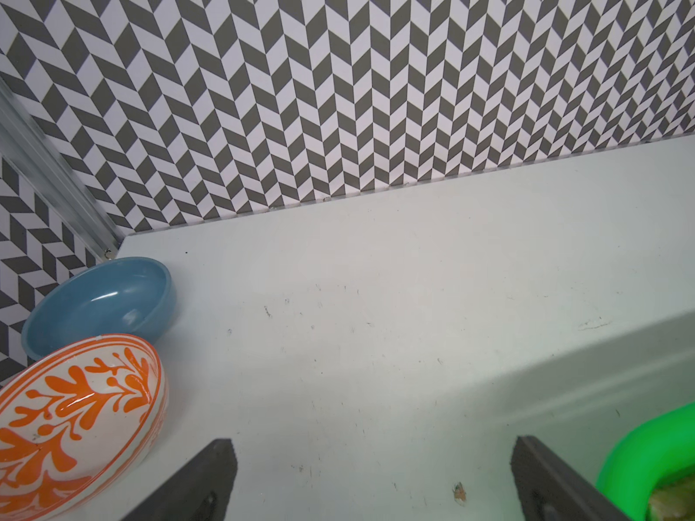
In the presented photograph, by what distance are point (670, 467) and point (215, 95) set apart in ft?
1.613

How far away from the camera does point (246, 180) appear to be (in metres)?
0.450

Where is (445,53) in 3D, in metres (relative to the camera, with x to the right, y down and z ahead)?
(0.130, -0.254, 0.394)

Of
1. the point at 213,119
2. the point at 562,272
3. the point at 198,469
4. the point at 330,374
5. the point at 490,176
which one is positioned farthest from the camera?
the point at 490,176

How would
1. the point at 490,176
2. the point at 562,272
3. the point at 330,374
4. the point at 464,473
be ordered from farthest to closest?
the point at 490,176 > the point at 562,272 > the point at 330,374 > the point at 464,473

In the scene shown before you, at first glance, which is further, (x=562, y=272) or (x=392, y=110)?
(x=392, y=110)

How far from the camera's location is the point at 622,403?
224 mm

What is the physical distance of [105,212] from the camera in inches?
17.02

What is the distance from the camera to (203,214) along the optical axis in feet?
1.545

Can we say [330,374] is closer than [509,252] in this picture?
Yes

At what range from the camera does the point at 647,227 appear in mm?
360

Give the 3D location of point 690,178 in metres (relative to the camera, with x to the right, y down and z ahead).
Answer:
(0.516, -0.118, 0.427)

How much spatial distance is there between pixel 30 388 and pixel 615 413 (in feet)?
1.548

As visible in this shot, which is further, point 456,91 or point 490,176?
point 490,176

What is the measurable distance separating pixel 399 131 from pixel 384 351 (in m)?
0.315

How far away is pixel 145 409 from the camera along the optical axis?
255mm

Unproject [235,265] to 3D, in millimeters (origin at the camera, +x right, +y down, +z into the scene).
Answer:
(-143, 8, 382)

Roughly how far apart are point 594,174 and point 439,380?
428mm

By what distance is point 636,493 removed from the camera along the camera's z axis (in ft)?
0.392

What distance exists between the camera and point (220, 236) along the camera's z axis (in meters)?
0.429

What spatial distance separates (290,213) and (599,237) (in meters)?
0.412

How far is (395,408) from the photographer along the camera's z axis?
23.9cm

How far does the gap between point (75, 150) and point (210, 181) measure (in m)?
0.150
